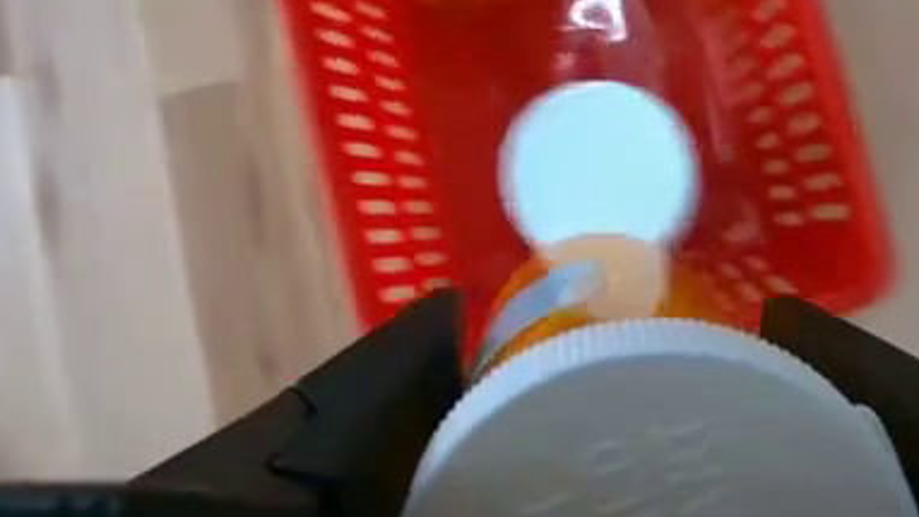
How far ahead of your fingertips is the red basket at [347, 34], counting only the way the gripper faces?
about 0.098 m

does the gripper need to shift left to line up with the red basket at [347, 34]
yep

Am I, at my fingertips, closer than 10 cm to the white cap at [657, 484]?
yep

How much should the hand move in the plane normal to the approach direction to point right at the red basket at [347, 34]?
left: 0.061 m / up: 0.028 m

